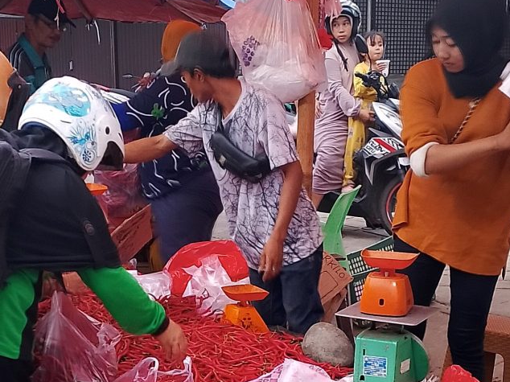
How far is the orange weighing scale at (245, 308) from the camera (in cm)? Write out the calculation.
Edges: (249, 283), (249, 330)
Physical span ≈ 19.4 cm
Span in pixels = 330 − 283 = 47 px
Focal length ≈ 760 px
Distance from the camera = focal length × physical span ÷ span in pixels = 760 × 19.4 ÷ 47 = 313.7 cm
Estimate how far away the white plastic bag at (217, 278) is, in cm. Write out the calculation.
Edges: (187, 283), (249, 283)
Physical span ≈ 29.4 cm
Span in pixels = 249 − 187 = 62 px
Distance from the camera = focal length × physical span ÷ span in pixels = 760 × 29.4 ÷ 62 = 360.4 cm
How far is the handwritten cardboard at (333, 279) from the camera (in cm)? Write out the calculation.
Edges: (330, 255), (323, 305)
Physical span ≈ 27.2 cm
Span in pixels = √((330 − 323)² + (305 − 255)²) = 50 px
Distance from the camera = focal length × physical span ÷ span in pixels = 760 × 27.2 ÷ 50 = 413.4 cm
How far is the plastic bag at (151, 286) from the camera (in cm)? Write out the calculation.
Edges: (133, 276), (169, 276)
Physical span ≈ 17.5 cm
Span in pixels = 169 − 133 = 36 px
Distance from the camera = focal length × physical span ÷ span in pixels = 760 × 17.5 ÷ 36 = 369.4 cm
